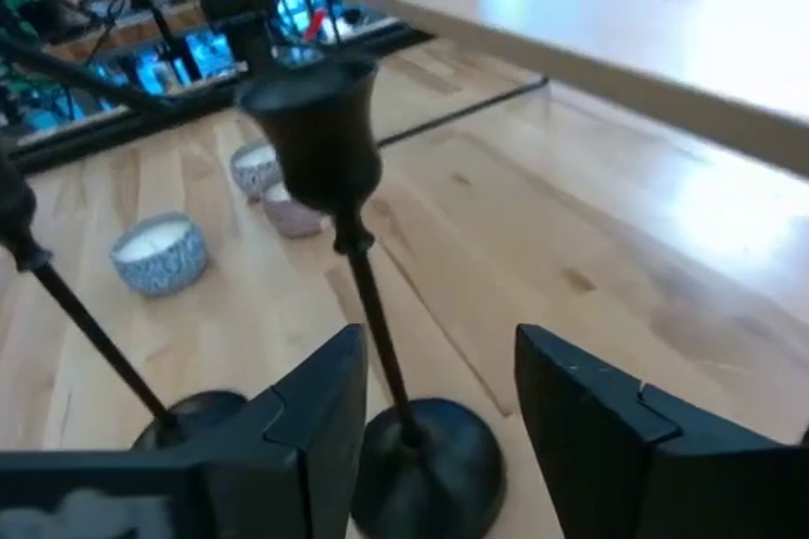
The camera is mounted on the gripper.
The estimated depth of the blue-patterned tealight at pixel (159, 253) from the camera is 322 millimeters.
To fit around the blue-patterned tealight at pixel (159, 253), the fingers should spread 57 millimeters.
